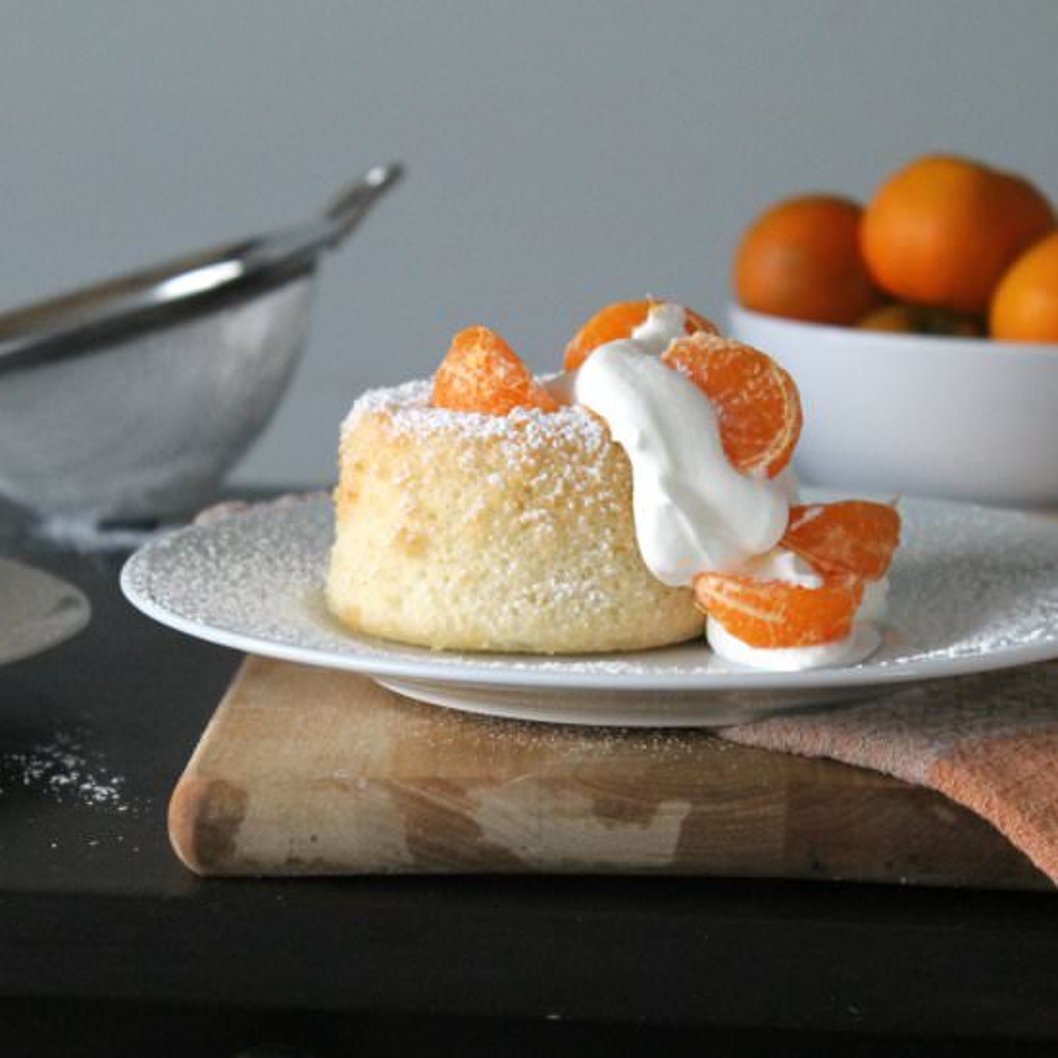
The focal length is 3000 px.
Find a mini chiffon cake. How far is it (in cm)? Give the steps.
Location: (493, 531)
Opposite edges: (339, 478), (701, 616)
Size in the image = √((701 - 339)² + (616 - 478)²) = 387 px
Physical size ≈ 9.0 cm
Distance from the camera = focal length · physical size / size in the image = 3000 · 9.0 / 387 = 69.8 cm
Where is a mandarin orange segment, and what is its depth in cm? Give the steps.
Location: (780, 608)
Opposite edges: (699, 603), (855, 614)
Size in the image = √((855 - 699)² + (614 - 603)²) = 156 px
Physical size ≈ 3.5 cm
Distance from the camera = focal length · physical size / size in the image = 3000 · 3.5 / 156 = 67.3 cm
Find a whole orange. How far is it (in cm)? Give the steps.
Location: (806, 262)
Opposite edges: (737, 249), (870, 277)
Size in the image = √((870 - 737)² + (277 - 249)²) = 136 px
Physical size ≈ 4.6 cm
Distance from the camera = focal length · physical size / size in the image = 3000 · 4.6 / 136 = 101.5 cm
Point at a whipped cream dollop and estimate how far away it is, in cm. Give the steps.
Location: (703, 491)
Opposite edges: (603, 345), (822, 664)
Size in the image = √((822 - 603)² + (664 - 345)²) = 387 px
Physical size ≈ 8.9 cm
Distance from the camera = focal length · physical size / size in the image = 3000 · 8.9 / 387 = 69.0 cm
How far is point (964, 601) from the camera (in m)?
0.722
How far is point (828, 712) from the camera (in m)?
0.670
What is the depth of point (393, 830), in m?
0.634
